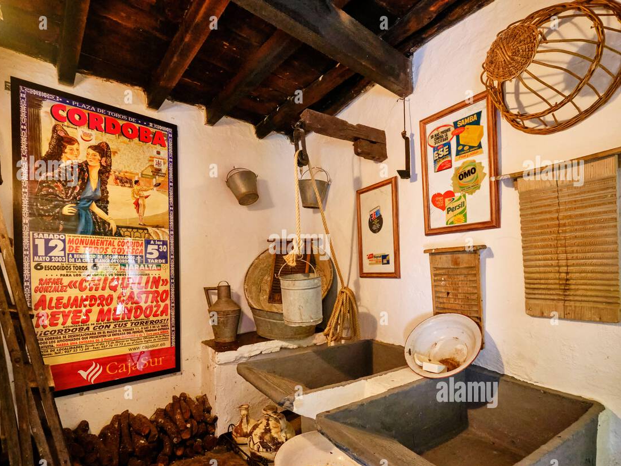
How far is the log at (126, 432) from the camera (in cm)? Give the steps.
Opposite edges: (124, 410), (127, 453)
Actual size ≈ 34.7 cm
Apparent size = √((127 - 124)² + (453 - 410)²) = 43 px
Focal length ≈ 290 px
Depth = focal length · actual size / apparent size = 290 · 34.7 / 43 = 234.0 cm
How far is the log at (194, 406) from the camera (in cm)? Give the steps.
Opposite edges: (193, 397), (198, 421)
Actual size ≈ 22.1 cm
Apparent size = √((198 - 193)² + (421 - 397)²) = 25 px
Depth = focal length · actual size / apparent size = 290 · 22.1 / 25 = 256.4 cm
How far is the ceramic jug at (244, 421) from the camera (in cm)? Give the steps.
Opposite edges: (248, 404), (237, 443)
Actual size ≈ 33.6 cm
Apparent size = √((248 - 237)² + (443 - 404)²) = 41 px
Depth = focal length · actual size / apparent size = 290 · 33.6 / 41 = 237.7 cm
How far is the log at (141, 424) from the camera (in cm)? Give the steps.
Opposite edges: (142, 414), (142, 435)
Actual size ≈ 17.2 cm
Apparent size = 435 - 414 = 21 px
Depth = focal length · actual size / apparent size = 290 · 17.2 / 21 = 237.5 cm
